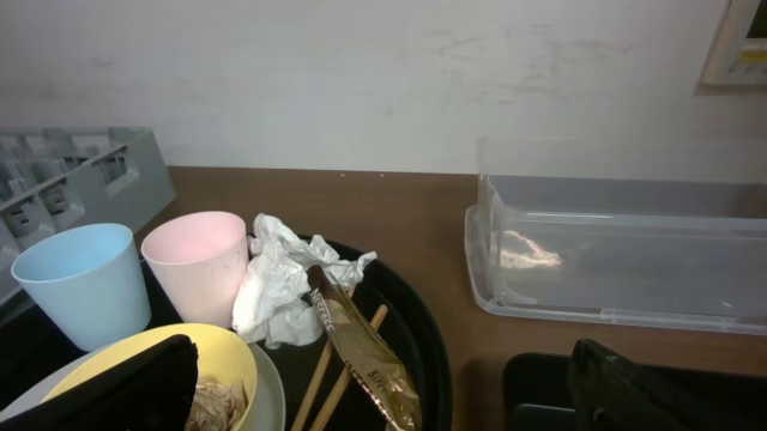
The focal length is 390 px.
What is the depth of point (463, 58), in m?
0.534
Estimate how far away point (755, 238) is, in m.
0.278
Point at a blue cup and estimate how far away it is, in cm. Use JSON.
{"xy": [80, 303], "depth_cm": 27.6}
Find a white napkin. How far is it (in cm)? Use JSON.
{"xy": [272, 316], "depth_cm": 31.2}
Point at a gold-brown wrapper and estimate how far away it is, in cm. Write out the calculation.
Pixel: (374, 364)
Edges: (345, 363), (379, 337)
Span in pixels = √((379 - 345)² + (363 - 337)²) = 43 px
Real span ≈ 3.1 cm
Depth = focal length · real span / span in pixels = 390 · 3.1 / 43 = 28.1 cm
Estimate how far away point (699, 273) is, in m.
0.314
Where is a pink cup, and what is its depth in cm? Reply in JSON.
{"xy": [195, 247], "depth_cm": 33.5}
